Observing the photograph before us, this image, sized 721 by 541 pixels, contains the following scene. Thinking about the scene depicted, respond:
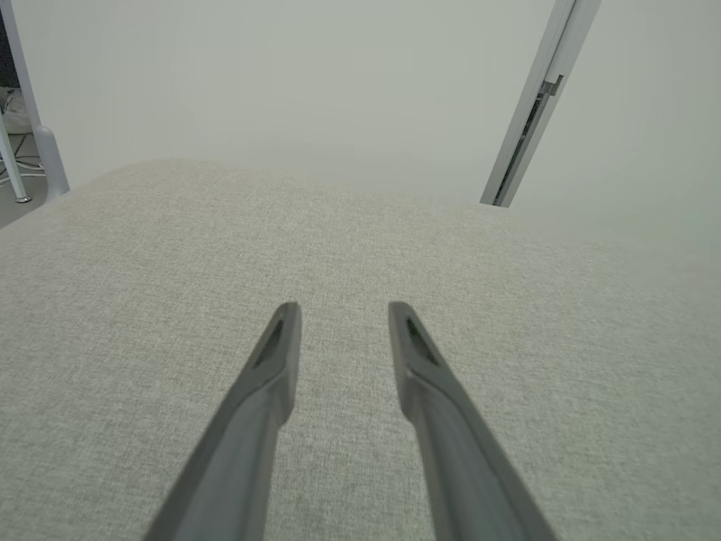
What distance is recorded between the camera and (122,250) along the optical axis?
0.265m

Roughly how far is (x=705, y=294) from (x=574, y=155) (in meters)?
0.475

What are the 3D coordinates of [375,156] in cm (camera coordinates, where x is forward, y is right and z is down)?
(75.9, 3.1, -23.3)

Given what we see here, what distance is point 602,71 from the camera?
2.110 ft

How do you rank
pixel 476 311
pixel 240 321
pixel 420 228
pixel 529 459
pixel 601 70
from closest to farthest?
pixel 529 459 < pixel 240 321 < pixel 476 311 < pixel 420 228 < pixel 601 70

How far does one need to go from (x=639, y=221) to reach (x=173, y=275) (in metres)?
0.926

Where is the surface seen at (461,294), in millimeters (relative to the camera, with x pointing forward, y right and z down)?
(275, 73, 17)

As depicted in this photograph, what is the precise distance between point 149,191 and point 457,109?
0.563 m

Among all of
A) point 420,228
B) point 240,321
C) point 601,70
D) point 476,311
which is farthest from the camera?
point 601,70

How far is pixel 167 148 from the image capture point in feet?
2.528

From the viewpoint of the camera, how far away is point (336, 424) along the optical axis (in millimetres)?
181

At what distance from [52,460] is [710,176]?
3.480 feet

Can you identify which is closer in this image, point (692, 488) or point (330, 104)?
point (692, 488)

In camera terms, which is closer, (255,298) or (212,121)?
(255,298)

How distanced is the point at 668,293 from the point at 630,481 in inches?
8.69

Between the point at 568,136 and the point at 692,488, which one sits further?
the point at 568,136

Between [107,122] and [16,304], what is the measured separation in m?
0.705

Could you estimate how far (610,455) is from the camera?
0.190 m

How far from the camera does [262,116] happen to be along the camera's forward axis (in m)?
0.724

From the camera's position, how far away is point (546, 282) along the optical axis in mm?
306

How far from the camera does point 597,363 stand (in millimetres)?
239

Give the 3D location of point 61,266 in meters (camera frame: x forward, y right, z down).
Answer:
(0.245, -0.204, -0.003)

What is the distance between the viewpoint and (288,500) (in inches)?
6.07
